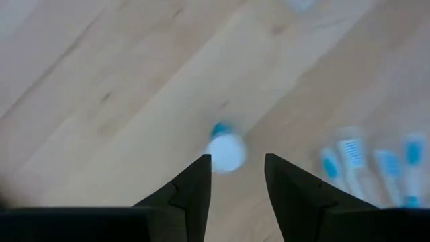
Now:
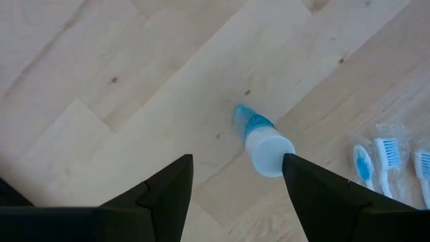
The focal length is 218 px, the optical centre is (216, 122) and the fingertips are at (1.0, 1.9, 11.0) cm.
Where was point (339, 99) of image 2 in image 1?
[303, 109]
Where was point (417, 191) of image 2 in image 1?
[382, 187]
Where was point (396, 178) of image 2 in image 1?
[360, 175]
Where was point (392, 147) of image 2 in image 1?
[354, 148]
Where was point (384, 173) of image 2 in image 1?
[350, 172]
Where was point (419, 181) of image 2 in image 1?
[382, 177]
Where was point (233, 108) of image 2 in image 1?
[212, 119]
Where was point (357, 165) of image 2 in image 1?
[326, 166]
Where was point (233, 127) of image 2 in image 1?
[212, 136]
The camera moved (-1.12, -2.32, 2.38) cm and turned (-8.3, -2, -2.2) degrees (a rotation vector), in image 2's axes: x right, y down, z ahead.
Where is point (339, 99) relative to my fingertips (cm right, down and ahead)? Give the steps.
Match in image 1: (303, 109)
Lens distortion: small
Without the rotation = (303, 109) rotated by (8.3, 2, 2.2) degrees = (315, 80)
Parallax in x = 315 − 339 = -24 px
Pixels from centre = 315 − 216 = 99 px
Depth = (focal length × move right − pixels from centre × move ahead) / parallax = (218 × (-1.12) − 99 × 2.38) / (-24) = (-244.16 − 235.62) / (-24) = -479.78 / (-24) = 20.0 cm
Right of the camera = (x − centre x) × depth / focal length = (339 − 216) × 20.0 / 218 = 11.3 cm
Down from the camera = (y − centre y) × depth / focal length = (99 − 122) × 20.0 / 218 = -2.1 cm
From the fingertips = (right, down, depth) − fingertips = (11.3, -2.1, 20.0) − (1.0, 1.9, 11.0) = (10.3, -4.0, 9.0) cm
Between the fingers? no
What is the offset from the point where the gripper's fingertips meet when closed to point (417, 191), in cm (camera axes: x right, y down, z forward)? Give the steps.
Match in image 1: (382, 187)
Lens distortion: small
Without the rotation = (382, 187) rotated by (8.3, 2, 2.2) degrees = (386, 161)
Parallax in x = 386 − 417 = -31 px
Pixels from centre = 386 − 216 = 170 px
Depth = (focal length × move right − pixels from centre × move ahead) / parallax = (218 × (-1.12) − 170 × 2.38) / (-31) = (-244.16 − 404.6) / (-31) = -648.76 / (-31) = 20.9 cm
Right of the camera ≈ 19.5 cm
Down from the camera ≈ 6.7 cm
From the fingertips = (right, down, depth) − fingertips = (19.5, 6.7, 20.9) − (1.0, 1.9, 11.0) = (18.5, 4.8, 9.9) cm
Between the fingers? no
